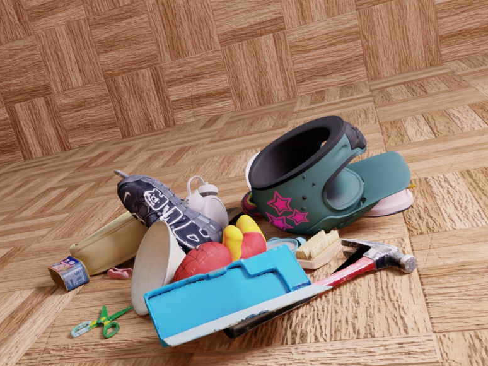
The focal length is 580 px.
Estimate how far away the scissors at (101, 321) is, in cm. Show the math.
Edge pixels: (70, 335), (132, 307)
True span parallel to the image plane ≈ 12.4 cm
Span in pixels = √((132 - 70)² + (335 - 307)²) = 68 px
Depth = focal length · true span / span in pixels = 580 · 12.4 / 68 = 105.8 cm
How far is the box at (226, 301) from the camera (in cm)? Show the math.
Edge pixels: (152, 322), (302, 268)
True span parallel to the image plane ≈ 23.5 cm
Span in pixels = √((302 - 152)² + (322 - 268)²) = 159 px
Depth = focal length · true span / span in pixels = 580 · 23.5 / 159 = 85.7 cm
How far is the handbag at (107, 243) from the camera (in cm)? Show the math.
Edge pixels: (83, 263), (144, 226)
True span parallel to the image plane ≈ 16.6 cm
Span in pixels = √((144 - 83)² + (263 - 226)²) = 71 px
Depth = focal length · true span / span in pixels = 580 · 16.6 / 71 = 135.6 cm
